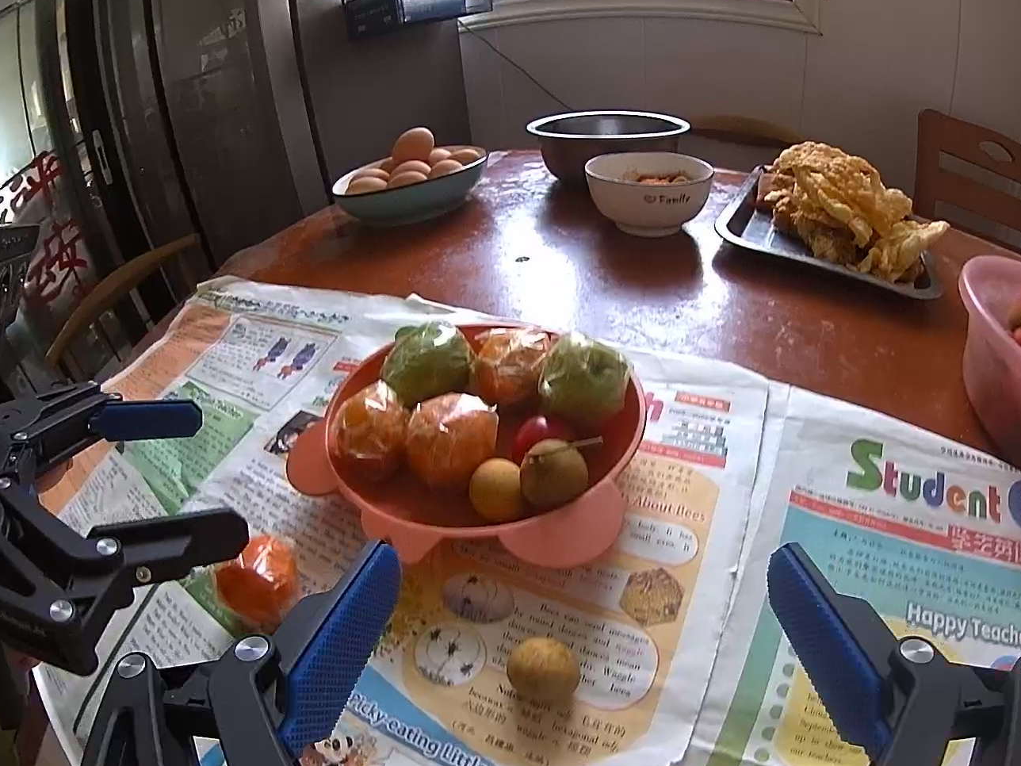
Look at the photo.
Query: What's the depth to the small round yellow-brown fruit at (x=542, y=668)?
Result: 14.0cm
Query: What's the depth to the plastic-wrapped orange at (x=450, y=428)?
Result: 19.3cm
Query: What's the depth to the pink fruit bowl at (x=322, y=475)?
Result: 19.4cm
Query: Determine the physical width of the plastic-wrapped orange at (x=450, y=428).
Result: 3.7cm
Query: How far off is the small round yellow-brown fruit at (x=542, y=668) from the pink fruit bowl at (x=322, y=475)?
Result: 12.8cm
